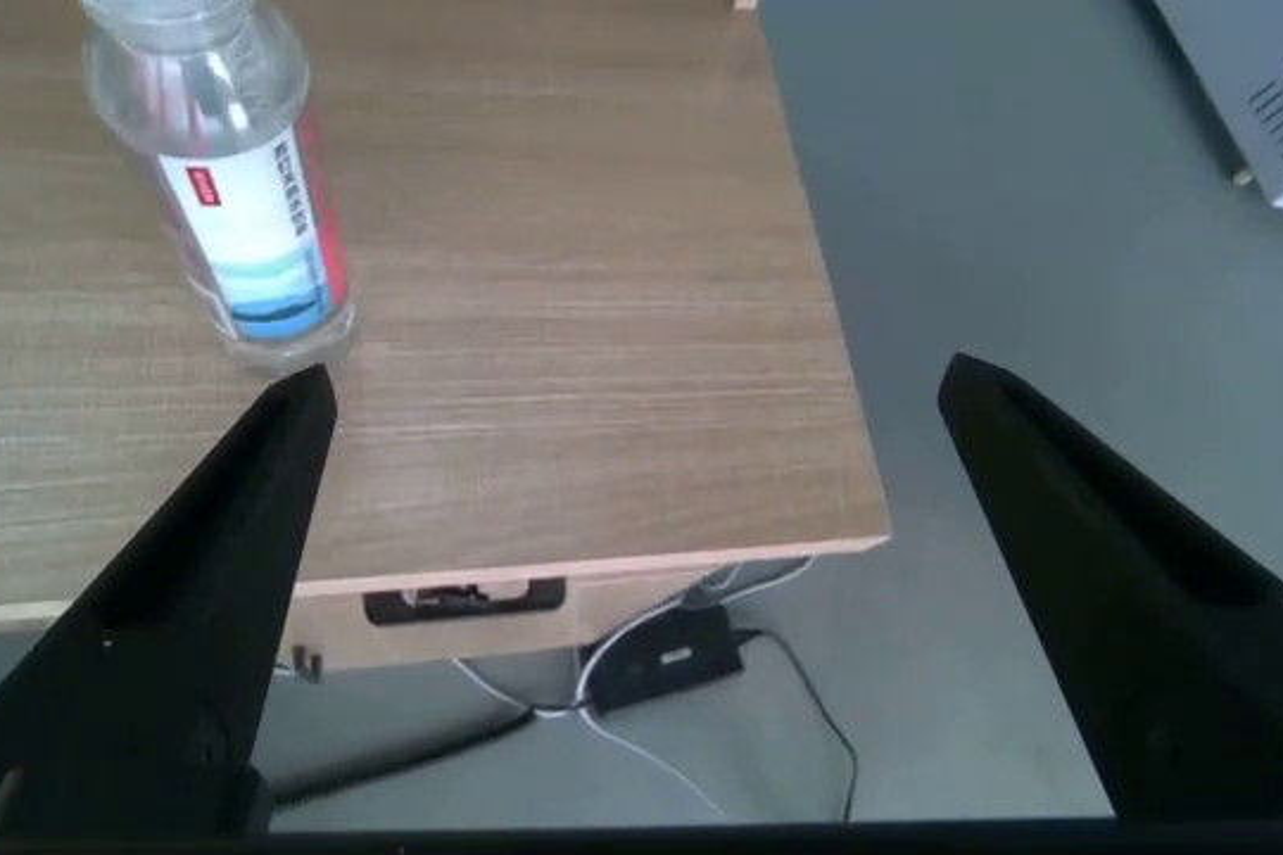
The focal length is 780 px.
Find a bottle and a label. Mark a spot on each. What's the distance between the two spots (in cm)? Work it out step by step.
Bottle: at (198, 72), depth ≈ 18.2 cm
Label: at (245, 193), depth ≈ 21.4 cm
Gap in the image plane ≈ 1.9 cm
Depth gap = 21.4 - 18.2 = 3.2 cm
Straight-line distance = sqrt(gap in the image plane^2 + depth gap^2) = sqrt(1.9^2 + 3.2^2) = 3.7 cm
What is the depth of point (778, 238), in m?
0.40
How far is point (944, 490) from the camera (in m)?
1.23
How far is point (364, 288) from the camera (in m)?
0.34
